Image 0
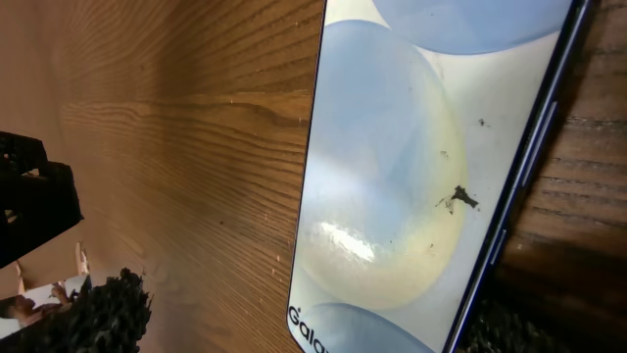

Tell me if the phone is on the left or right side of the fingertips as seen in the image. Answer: Right
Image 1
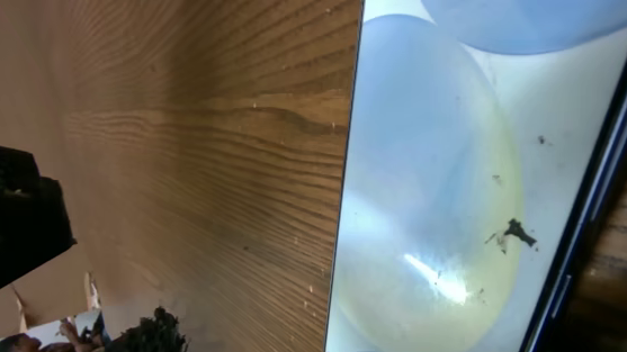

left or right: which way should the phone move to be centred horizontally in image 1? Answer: Left
